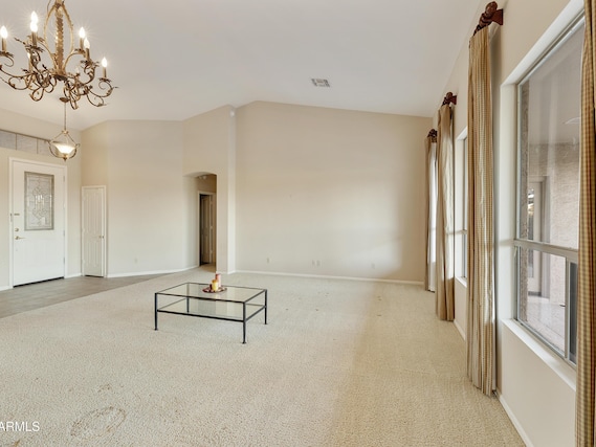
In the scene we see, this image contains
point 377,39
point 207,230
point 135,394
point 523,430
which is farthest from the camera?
point 207,230

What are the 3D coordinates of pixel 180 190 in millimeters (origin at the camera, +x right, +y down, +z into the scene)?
(-2709, -774, 7635)

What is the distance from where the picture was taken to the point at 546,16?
5.49ft

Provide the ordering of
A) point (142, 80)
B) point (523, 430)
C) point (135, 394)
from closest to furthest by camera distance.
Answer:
point (523, 430) < point (135, 394) < point (142, 80)

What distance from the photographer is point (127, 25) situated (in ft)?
13.1

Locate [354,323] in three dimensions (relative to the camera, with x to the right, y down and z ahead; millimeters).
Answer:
(704, 1249, 4090)

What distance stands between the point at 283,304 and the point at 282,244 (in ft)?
8.12

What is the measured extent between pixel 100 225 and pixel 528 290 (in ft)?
24.6

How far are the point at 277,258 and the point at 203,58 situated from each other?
416 cm

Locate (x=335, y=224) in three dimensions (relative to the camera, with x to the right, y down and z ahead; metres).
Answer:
(0.80, 0.02, 6.96)

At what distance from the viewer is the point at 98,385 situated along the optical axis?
8.34ft

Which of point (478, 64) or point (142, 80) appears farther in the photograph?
point (142, 80)

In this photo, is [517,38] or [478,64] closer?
[517,38]

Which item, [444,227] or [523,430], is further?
[444,227]

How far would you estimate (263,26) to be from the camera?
3.94 meters

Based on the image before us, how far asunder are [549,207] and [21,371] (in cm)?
415

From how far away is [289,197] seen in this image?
7.25 meters

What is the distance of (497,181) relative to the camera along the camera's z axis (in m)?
2.37

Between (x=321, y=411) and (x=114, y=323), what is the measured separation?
2.95 meters

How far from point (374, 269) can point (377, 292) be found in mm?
1041

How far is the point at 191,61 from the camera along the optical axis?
5.04 m

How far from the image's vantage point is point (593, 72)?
107cm

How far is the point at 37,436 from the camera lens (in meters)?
1.97
